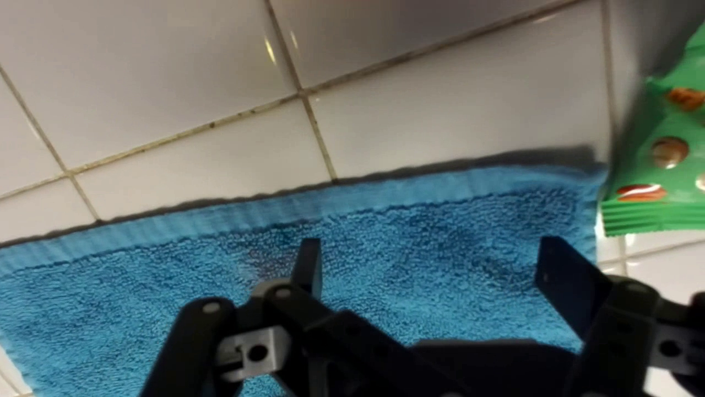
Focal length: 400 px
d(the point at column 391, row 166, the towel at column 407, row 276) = 5.4 centimetres
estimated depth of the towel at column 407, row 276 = 18.8 centimetres
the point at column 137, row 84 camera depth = 16.1 centimetres
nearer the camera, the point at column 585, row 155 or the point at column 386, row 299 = the point at column 585, row 155
